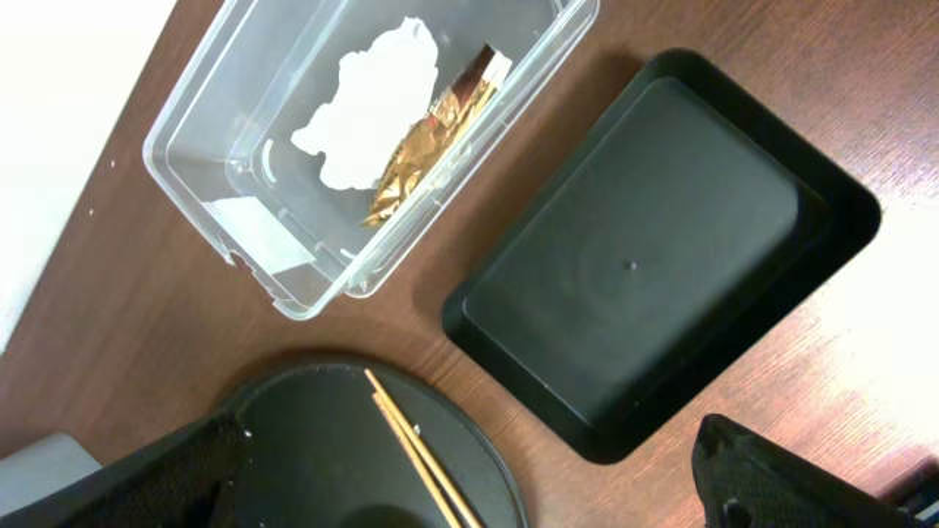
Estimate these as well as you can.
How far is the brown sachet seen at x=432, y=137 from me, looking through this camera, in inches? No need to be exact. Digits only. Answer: 15
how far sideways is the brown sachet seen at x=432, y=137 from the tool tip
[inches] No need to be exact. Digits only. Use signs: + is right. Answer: -1
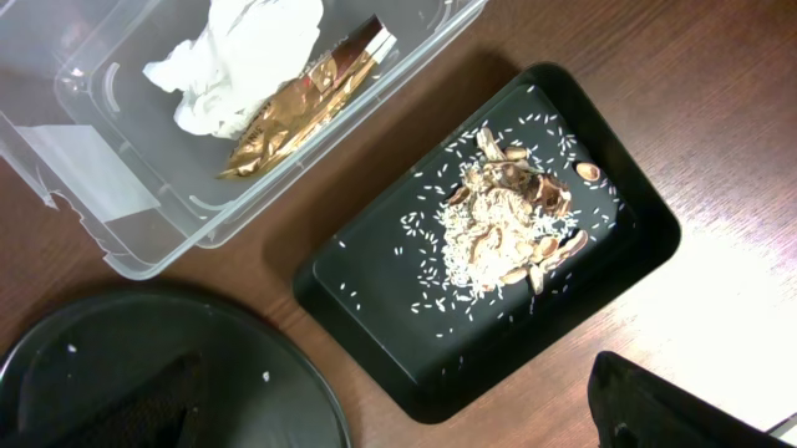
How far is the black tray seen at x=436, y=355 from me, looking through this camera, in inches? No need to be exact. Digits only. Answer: 15
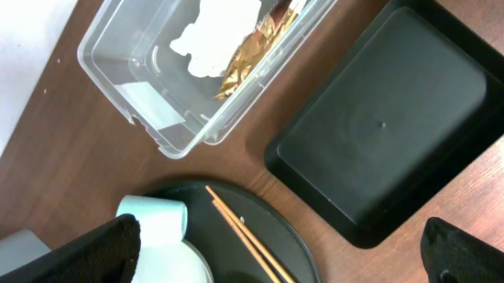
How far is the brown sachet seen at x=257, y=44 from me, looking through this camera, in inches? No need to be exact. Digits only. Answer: 15
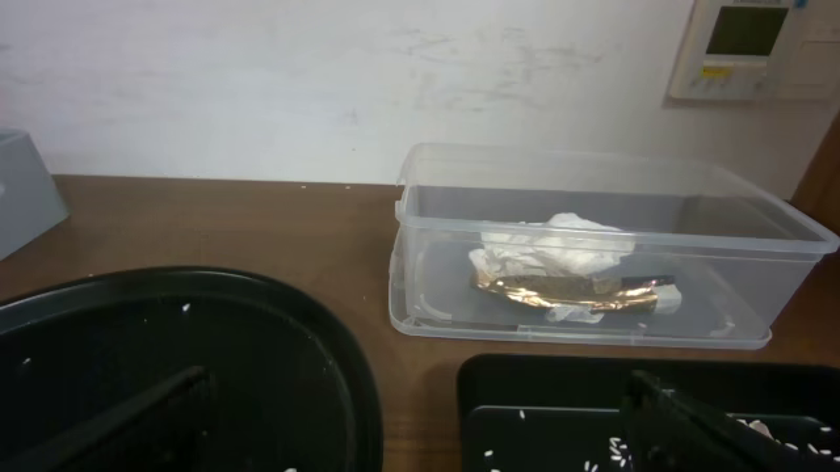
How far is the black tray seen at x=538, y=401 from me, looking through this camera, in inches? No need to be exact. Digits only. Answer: 11
